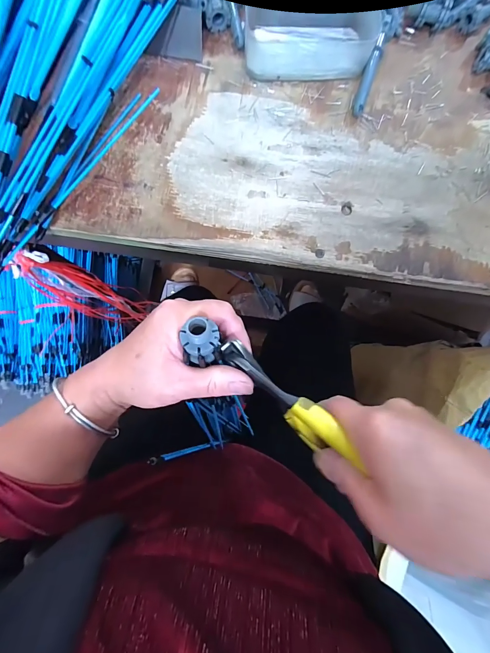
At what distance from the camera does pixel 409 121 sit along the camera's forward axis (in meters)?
0.309

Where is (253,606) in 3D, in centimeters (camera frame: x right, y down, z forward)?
(0.5, 15.0, 17.0)

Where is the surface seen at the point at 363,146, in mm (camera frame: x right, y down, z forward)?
(113, -172, 304)

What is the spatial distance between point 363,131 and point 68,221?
288 millimetres

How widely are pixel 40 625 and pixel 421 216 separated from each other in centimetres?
38.1

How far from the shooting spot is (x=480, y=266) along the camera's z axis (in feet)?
0.953

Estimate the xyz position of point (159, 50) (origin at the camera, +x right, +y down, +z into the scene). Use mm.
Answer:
(-82, -265, 305)

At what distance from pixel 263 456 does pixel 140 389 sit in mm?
214

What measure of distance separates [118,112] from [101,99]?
3.0 cm

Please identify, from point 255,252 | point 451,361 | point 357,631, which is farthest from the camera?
point 451,361

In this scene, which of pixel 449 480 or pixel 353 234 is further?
pixel 353 234

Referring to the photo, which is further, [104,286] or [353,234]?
[104,286]

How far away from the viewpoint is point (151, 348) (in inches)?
7.98

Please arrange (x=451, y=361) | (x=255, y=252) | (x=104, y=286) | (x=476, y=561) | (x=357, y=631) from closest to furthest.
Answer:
1. (x=476, y=561)
2. (x=357, y=631)
3. (x=255, y=252)
4. (x=451, y=361)
5. (x=104, y=286)

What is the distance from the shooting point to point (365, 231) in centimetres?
29.3

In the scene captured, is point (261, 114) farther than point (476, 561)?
Yes

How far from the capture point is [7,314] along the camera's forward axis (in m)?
0.751

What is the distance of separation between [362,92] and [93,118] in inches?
9.72

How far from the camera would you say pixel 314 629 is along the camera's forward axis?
16.3cm

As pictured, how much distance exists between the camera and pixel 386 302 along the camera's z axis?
84.6 centimetres

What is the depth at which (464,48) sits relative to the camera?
326 mm

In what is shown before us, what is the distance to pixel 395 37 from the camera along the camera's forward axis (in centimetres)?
31.8

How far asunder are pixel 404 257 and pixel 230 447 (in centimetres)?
27.7
